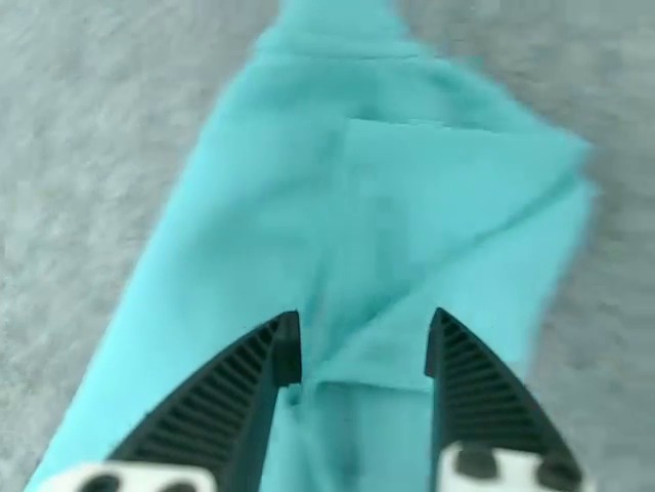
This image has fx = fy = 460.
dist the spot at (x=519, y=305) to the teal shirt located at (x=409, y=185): 0.054 m
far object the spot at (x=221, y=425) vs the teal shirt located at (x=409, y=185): the teal shirt located at (x=409, y=185)
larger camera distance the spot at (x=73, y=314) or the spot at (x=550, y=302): the spot at (x=73, y=314)
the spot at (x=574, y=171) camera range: 0.158 m
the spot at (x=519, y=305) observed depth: 0.151 m
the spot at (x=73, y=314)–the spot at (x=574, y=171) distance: 0.203 m
